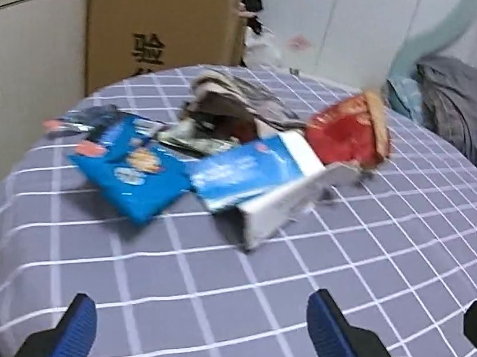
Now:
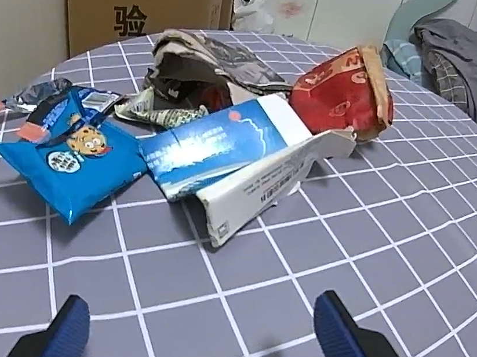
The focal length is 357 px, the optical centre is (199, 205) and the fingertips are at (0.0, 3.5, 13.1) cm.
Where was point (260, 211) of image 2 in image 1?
[283, 224]
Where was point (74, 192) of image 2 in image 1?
[140, 201]
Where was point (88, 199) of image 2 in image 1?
[151, 207]
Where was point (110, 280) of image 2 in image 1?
[168, 271]
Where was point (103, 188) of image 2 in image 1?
[160, 199]
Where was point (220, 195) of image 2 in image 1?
[257, 209]
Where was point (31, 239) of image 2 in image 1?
[97, 237]
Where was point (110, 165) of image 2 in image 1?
[164, 181]
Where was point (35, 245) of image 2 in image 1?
[101, 242]
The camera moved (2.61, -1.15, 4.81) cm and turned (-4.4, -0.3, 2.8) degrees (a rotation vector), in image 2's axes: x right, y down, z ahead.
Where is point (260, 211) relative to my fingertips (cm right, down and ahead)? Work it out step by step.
Match in image 1: (283, 224)
Lens distortion: small
Corrected for the turn = (283, 224) rotated by (4.4, 0.3, -2.8) degrees = (285, 192)
Disparity in x = 285 - 260 = 25 px
Pixels from centre = 285 - 199 = 86 px
Depth = (focal length * move right - pixels from centre * move ahead) / disparity = (357 * 2.61 - 86 * 4.81) / 25 = (931.77 - 413.66) / 25 = 518.11 / 25 = 20.7 cm
Right of the camera = (x - centre x) * depth / focal length = (260 - 199) * 20.7 / 357 = 3.5 cm
Down from the camera = (y - centre y) * depth / focal length = (211 - 205) * 20.7 / 357 = 0.3 cm
From the fingertips = (right, down, depth) - fingertips = (3.5, 0.3, 20.7) - (0.0, 3.5, 13.1) = (3.5, -3.2, 7.6) cm
Would the fingertips close on that exact spot? no
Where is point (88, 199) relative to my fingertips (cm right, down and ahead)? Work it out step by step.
Match in image 1: (151, 207)
Lens distortion: small
Corrected for the turn = (151, 207) rotated by (4.4, 0.3, -2.8) degrees = (152, 182)
Disparity in x = 152 - 88 = 64 px
Pixels from centre = 152 - 199 = -47 px
Depth = (focal length * move right - pixels from centre * move ahead) / disparity = (357 * 2.61 - (-47) * 4.81) / 64 = (931.77 - (-226.07)) / 64 = 1157.84 / 64 = 18.1 cm
Right of the camera ~ -5.8 cm
Down from the camera ~ -0.3 cm
From the fingertips = (right, down, depth) - fingertips = (-5.8, -0.3, 18.1) - (0.0, 3.5, 13.1) = (-5.8, -3.8, 5.0) cm
Would the fingertips close on that exact spot? no
